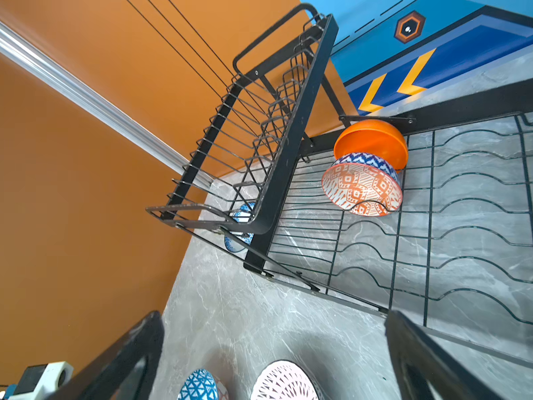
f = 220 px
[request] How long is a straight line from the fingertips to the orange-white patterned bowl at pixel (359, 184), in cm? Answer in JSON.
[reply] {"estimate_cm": 33.5}
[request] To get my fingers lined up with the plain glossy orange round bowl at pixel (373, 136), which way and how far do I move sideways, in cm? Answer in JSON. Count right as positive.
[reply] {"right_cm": 16.2}
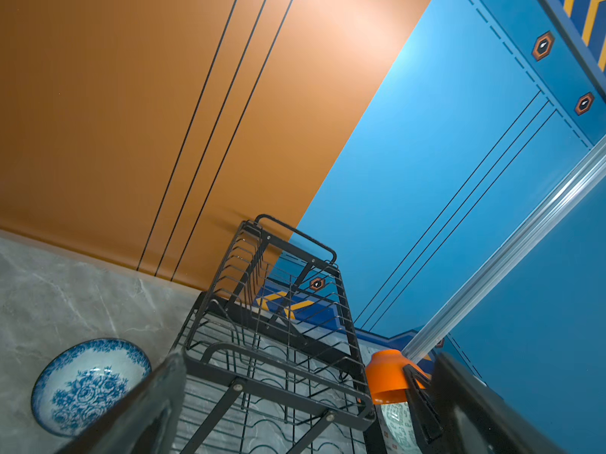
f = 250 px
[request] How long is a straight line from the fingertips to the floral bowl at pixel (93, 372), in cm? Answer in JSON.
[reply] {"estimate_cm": 43.4}
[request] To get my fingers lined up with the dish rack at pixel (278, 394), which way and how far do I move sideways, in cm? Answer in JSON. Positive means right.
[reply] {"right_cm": -2.8}
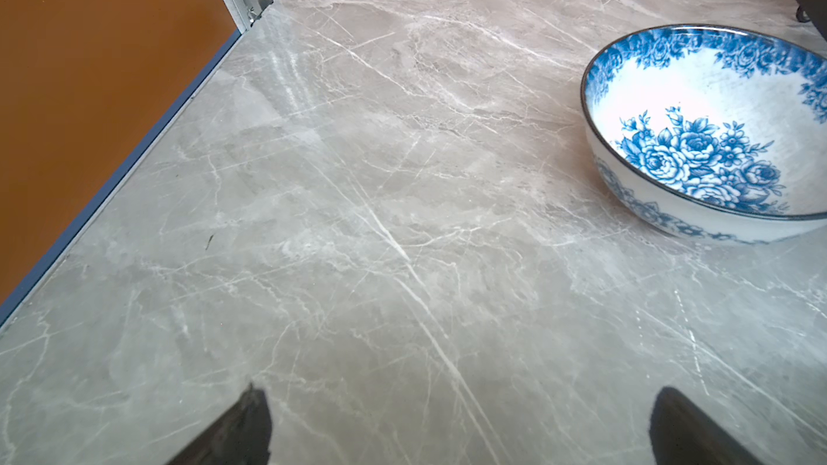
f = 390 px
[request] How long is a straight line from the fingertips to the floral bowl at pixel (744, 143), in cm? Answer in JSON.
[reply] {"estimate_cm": 19.9}
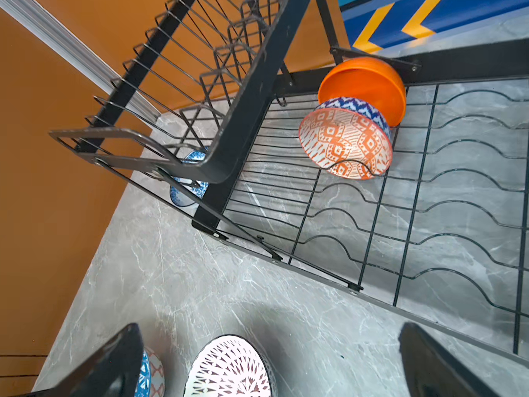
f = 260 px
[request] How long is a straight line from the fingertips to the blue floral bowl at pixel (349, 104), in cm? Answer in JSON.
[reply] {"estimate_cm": 24.6}
